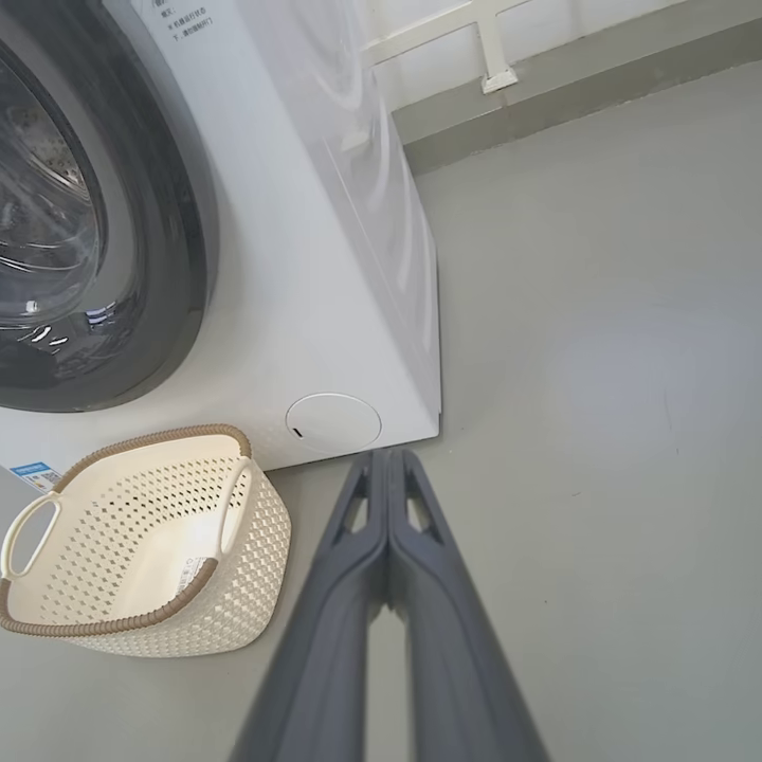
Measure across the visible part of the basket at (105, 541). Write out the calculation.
True size ~ 30.9 cm
Edges: (4, 541), (288, 541)
Size in the image = 288 - 4 = 284 px
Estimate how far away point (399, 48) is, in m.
1.004
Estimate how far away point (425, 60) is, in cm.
106.4
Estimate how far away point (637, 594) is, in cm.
40.6
